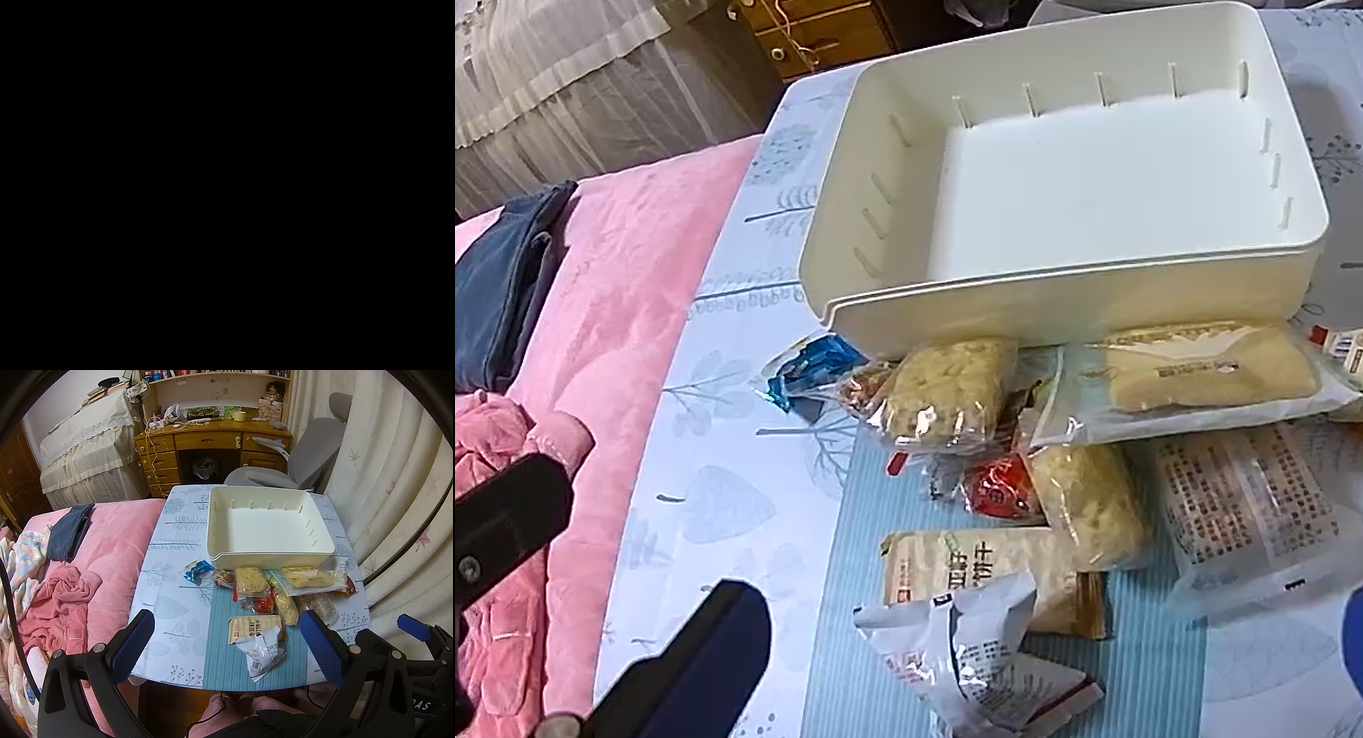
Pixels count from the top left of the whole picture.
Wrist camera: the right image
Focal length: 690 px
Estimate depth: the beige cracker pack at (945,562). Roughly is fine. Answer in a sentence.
Seen from the camera, the beige cracker pack at (945,562) lies at a depth of 38 cm.
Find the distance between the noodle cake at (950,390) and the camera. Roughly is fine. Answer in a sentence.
The z-distance from the camera to the noodle cake at (950,390) is 36 cm.
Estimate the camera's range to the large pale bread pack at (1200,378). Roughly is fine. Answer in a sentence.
The z-distance from the camera to the large pale bread pack at (1200,378) is 30 cm.
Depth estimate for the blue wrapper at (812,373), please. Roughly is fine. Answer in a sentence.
Relative to the camera, the blue wrapper at (812,373) sits at a depth of 48 cm.
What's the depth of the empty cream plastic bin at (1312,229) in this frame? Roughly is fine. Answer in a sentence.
The distance from the camera to the empty cream plastic bin at (1312,229) comes out to 33 cm.
